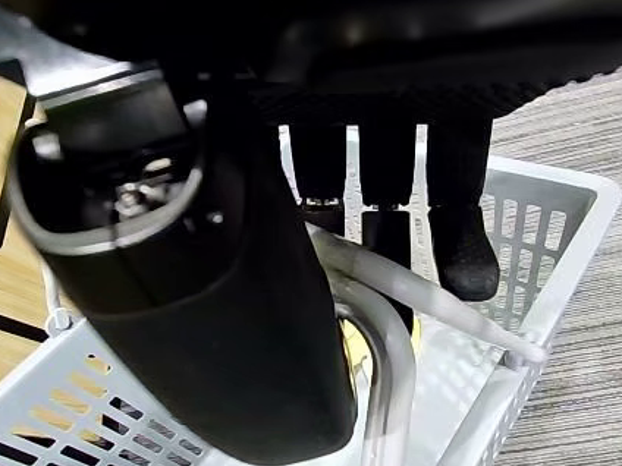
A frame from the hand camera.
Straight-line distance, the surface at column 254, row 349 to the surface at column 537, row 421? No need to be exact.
approx. 58 centimetres

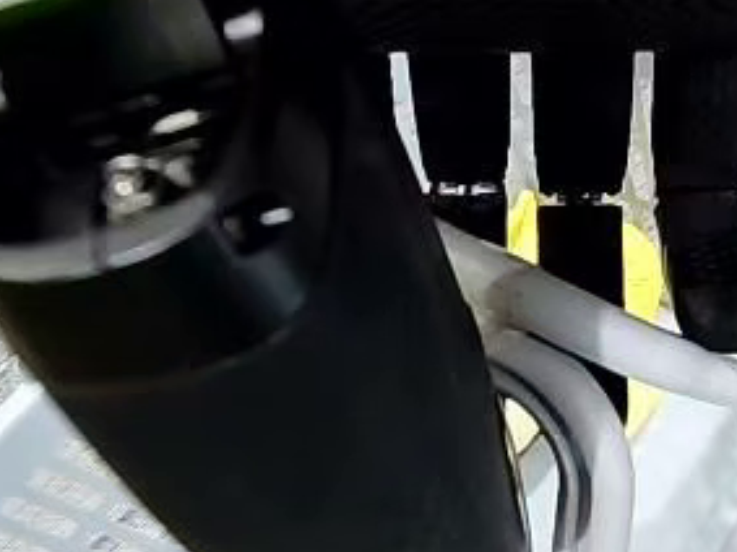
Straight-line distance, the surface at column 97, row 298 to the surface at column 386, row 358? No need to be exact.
approx. 2 centimetres

